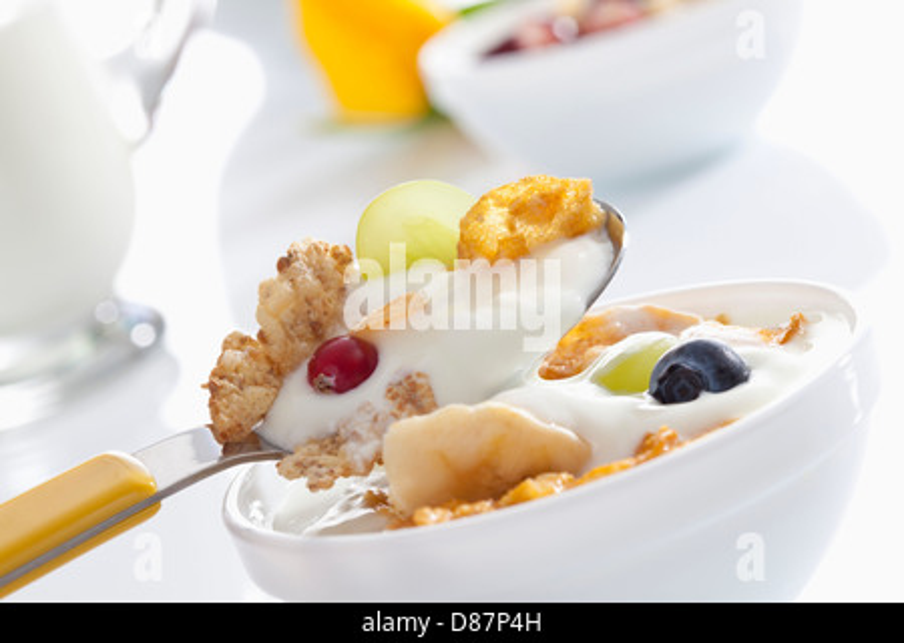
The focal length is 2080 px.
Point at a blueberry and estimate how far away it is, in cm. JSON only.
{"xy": [696, 372], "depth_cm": 32.7}
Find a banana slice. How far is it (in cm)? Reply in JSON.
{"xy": [473, 453], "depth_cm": 32.3}
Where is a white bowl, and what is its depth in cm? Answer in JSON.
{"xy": [627, 517], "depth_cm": 30.1}
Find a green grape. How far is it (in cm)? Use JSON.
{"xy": [412, 226], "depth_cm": 36.1}
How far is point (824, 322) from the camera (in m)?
0.351
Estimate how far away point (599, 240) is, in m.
0.360
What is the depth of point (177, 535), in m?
0.421
